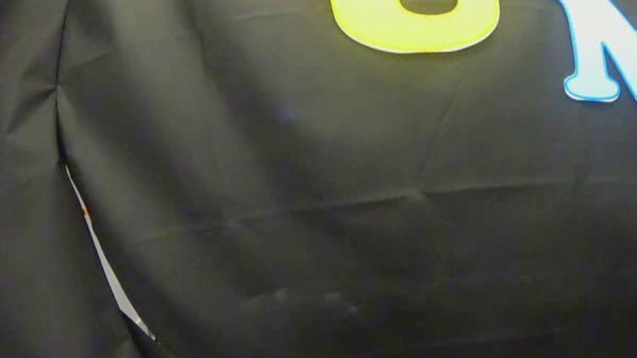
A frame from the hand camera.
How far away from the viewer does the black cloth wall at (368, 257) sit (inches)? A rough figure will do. Somewhere near 24 in.
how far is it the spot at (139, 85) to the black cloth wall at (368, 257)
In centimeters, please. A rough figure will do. It's about 53 cm.
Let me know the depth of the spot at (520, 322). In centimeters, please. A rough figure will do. I'd estimate 57 cm.
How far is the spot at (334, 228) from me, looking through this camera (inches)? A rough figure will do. Its depth is about 23 in.
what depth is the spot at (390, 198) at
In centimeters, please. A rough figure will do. Approximately 58 cm.
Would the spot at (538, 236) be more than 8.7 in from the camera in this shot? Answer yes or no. yes
